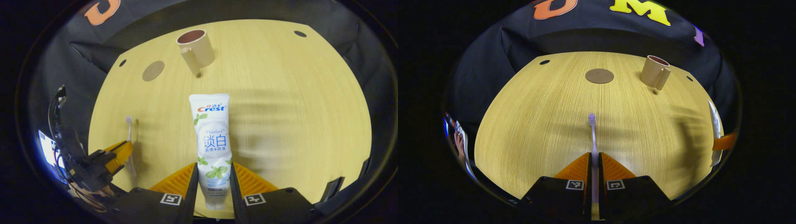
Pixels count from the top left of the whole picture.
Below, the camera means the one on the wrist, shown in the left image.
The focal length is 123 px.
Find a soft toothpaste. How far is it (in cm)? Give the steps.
Pixel: (212, 139)
Opposite edges: (196, 152), (231, 150)
Size in the image = √((231 - 196)² + (152 - 150)²) = 35 px
Actual size ≈ 3.6 cm
Distance = focal length · actual size / size in the image = 123 · 3.6 / 35 = 12.7 cm
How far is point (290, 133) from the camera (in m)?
0.21
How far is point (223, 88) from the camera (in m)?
0.28
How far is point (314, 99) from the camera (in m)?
0.21
